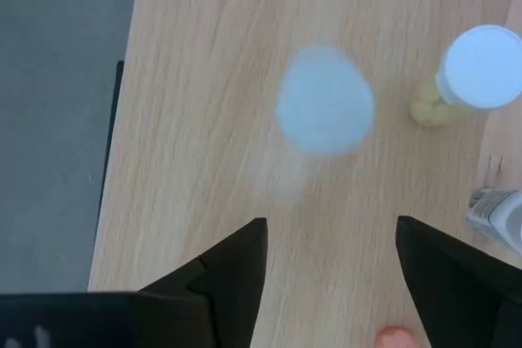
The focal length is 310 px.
If the robot picked up the white cap at column 478, row 72, it would carry it to the pale-blue bottle by moving it to the left in the frame.
best vertical move in the frame to get closer to the pale-blue bottle: up
toward the white cap at column 478, row 72, the camera-relative depth direction for the pale-blue bottle: closer
